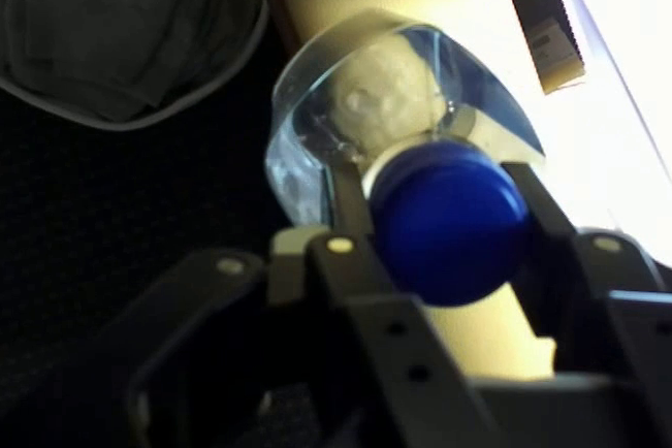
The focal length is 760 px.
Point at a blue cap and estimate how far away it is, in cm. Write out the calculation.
Position in the image: (451, 216)
Endpoints: (405, 151), (490, 293)
Span in the image = sqrt((490 - 405)^2 + (293 - 151)^2) = 165 px
Real span ≈ 3.3 cm
Depth = focal length * real span / span in the image = 760 * 3.3 / 165 = 15.2 cm
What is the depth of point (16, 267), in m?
0.944
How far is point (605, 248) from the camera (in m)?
0.129
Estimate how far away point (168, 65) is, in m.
0.737
